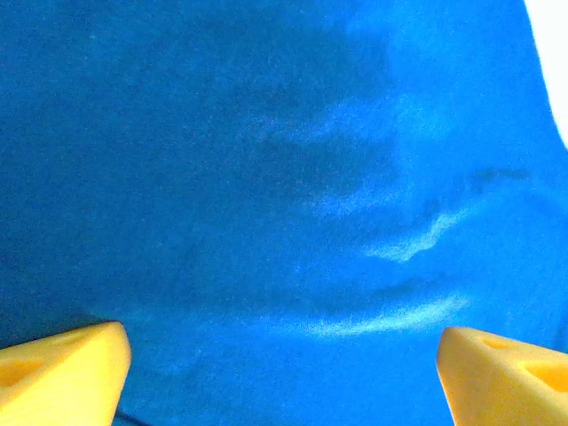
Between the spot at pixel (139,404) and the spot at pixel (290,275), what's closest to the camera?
the spot at pixel (139,404)
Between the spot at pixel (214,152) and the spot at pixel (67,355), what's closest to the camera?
the spot at pixel (67,355)
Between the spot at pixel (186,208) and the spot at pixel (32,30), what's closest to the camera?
the spot at pixel (32,30)
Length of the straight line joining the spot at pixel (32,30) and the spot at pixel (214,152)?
approximately 4.7 cm
